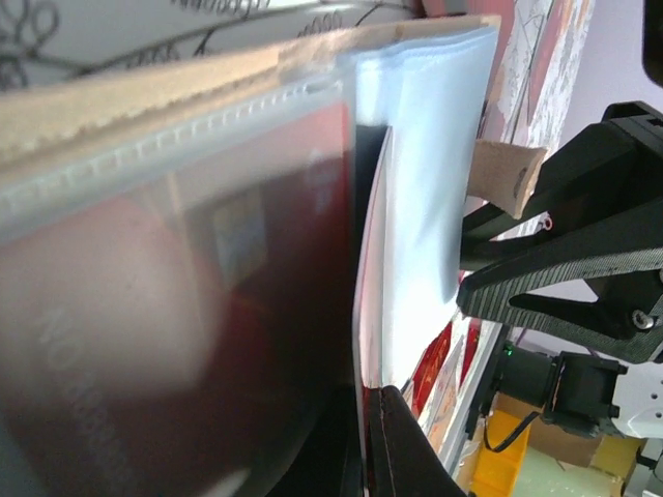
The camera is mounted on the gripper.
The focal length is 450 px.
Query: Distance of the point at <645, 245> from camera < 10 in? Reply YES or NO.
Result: YES
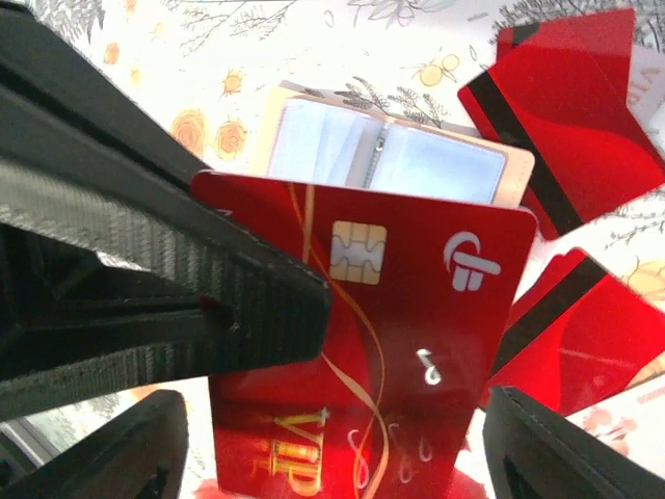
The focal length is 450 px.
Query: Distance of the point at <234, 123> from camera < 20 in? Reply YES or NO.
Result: YES
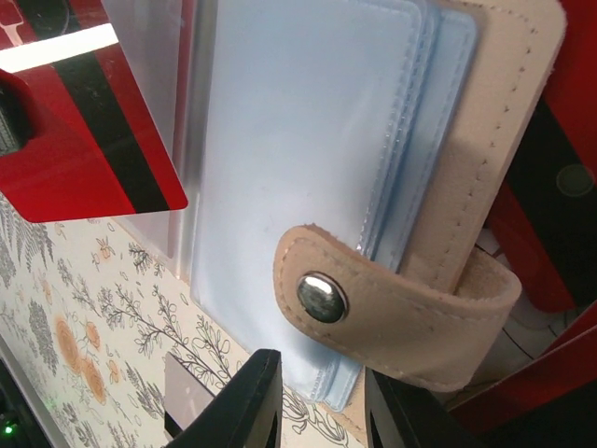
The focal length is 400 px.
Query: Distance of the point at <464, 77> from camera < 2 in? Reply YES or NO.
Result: NO
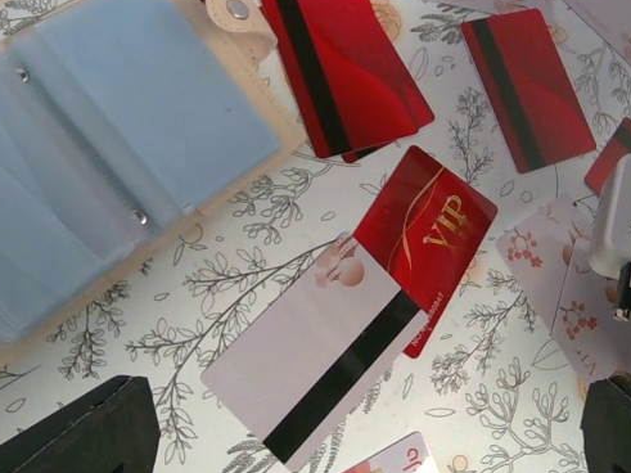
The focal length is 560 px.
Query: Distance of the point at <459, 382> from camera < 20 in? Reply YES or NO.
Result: YES
